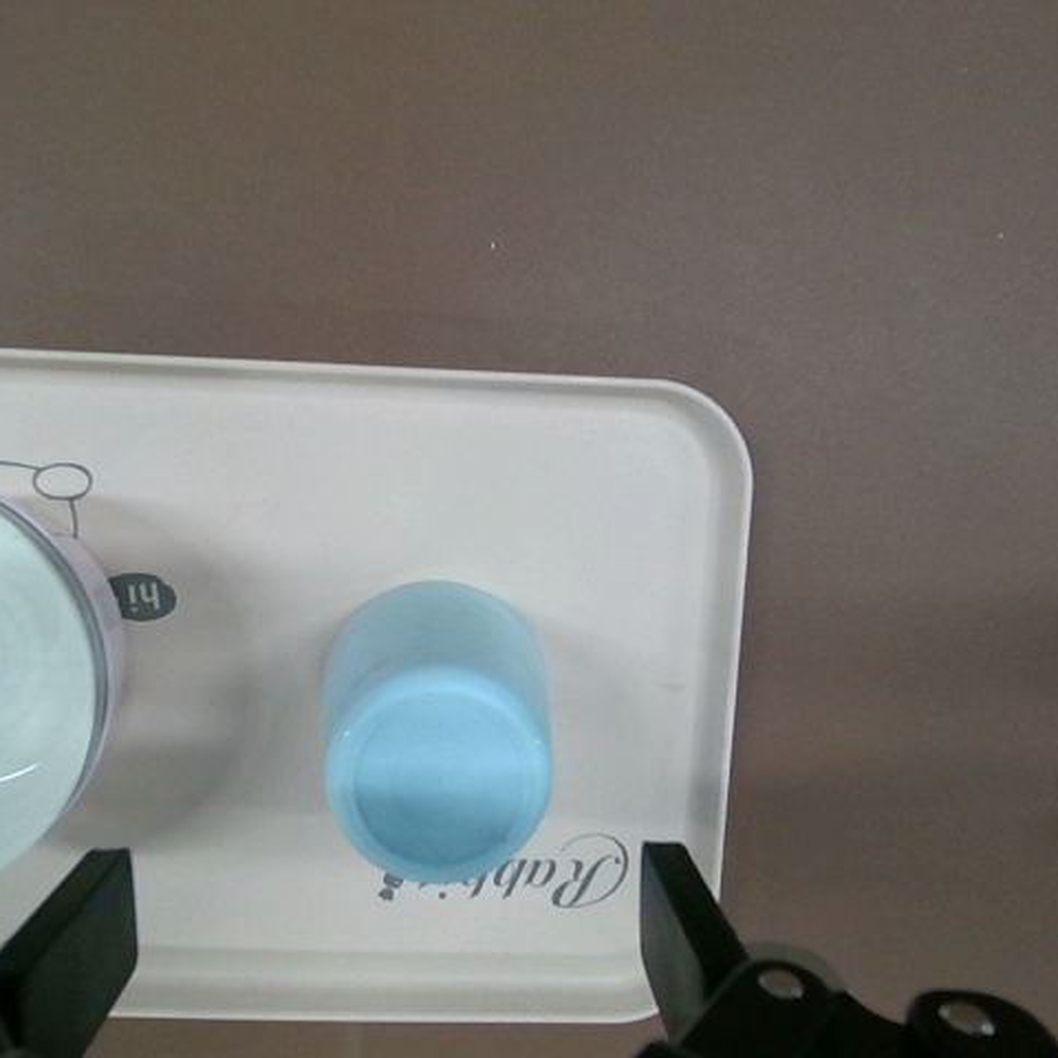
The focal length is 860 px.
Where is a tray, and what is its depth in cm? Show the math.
Position in the image: (254, 497)
Edges: (244, 1016), (276, 364)
Size in pixels = √((276 − 244)² + (1016 − 364)²) = 653 px
Actual size ≈ 22.4 cm
Depth = focal length × actual size ÷ size in pixels = 860 × 22.4 ÷ 653 = 29.5 cm
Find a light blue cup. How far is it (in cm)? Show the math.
Position in the image: (435, 673)
Edges: (328, 735), (548, 729)
Size in pixels = √((548 − 328)² + (735 − 729)²) = 220 px
Actual size ≈ 5.4 cm
Depth = focal length × actual size ÷ size in pixels = 860 × 5.4 ÷ 220 = 21.1 cm
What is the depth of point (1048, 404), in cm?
29.2
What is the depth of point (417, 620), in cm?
24.8
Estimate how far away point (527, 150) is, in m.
0.276
